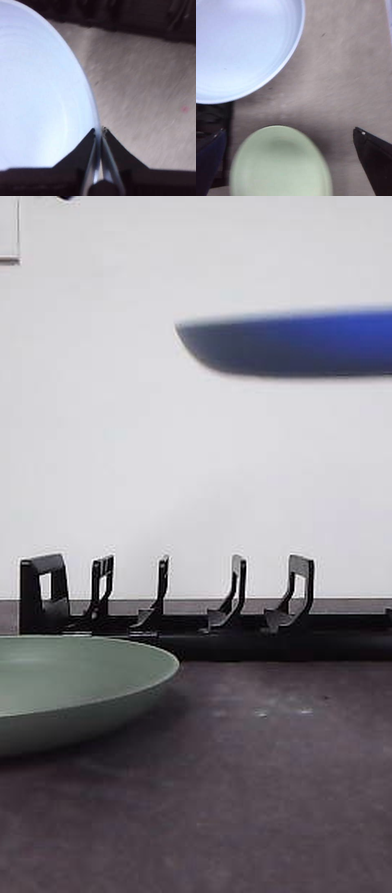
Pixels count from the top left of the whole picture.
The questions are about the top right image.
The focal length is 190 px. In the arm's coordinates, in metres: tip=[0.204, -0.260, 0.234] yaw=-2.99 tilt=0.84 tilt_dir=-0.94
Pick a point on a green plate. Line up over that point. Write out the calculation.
Green plate: pixel (281, 163)
Spot straight below the gripper: (353, 154)
Gap right in the picture ≈ -0.136 m
Gap up in the picture ≈ -0.012 m
Picture right, in the arm's axes = (cos(yaw), sin(yaw)) = (cos(-2.99), sin(-2.99)) = (-0.989, -0.151)
Picture up, in the arm's axes = (-sin(yaw), cos(yaw)) = (0.151, -0.989)
Move = gap right × picture right + gap up × picture up = -0.136 × (-0.989, -0.151) + (-0.012) × (0.151, -0.989) = (0.133, 0.032) m
Goal = tip + move = (0.204, -0.260) + (0.133, 0.032) = (0.337, -0.228) m
Length of the move = √(0.133² + 0.032²) = 0.137 m
Lined up before the move (within 0.02 m)? 0.137 ≥ 0.02, so no
